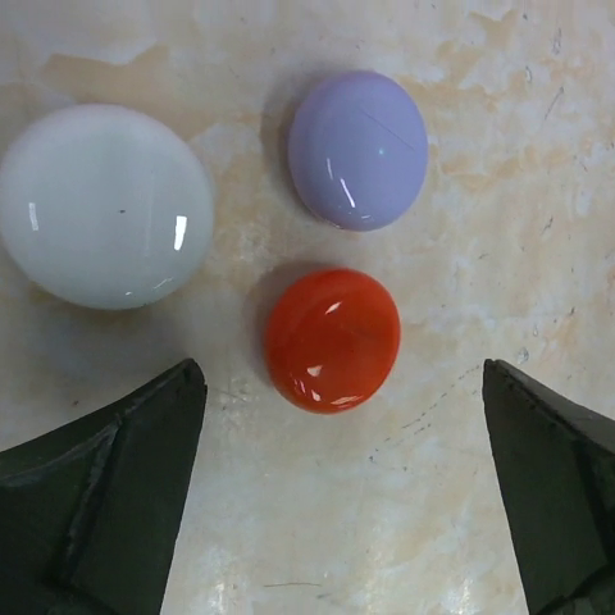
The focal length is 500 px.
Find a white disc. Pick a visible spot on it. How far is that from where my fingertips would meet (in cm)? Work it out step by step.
Where the fingertips would meet: at (345, 372), depth: about 14.9 cm
White disc: at (106, 195), depth: about 11.4 cm
Forward = object depth - fingertip depth = 11.4 - 14.9 = -3.5 cm
Right of the fingertips: about -5.5 cm
Down from the fingertips: about -4.5 cm
Distance = sqrt(forward^2 + right^2 + down^2) = sqrt((-3.5)^2 + (-5.5)^2 + (-4.5)^2) = 7.9 cm
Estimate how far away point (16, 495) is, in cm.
6.4
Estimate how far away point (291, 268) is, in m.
0.168
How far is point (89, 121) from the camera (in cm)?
11.1
